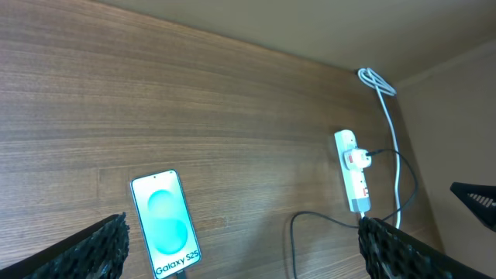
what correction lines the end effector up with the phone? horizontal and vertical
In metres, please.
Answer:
0.111 m to the left, 0.220 m down
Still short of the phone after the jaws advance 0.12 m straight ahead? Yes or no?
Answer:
yes
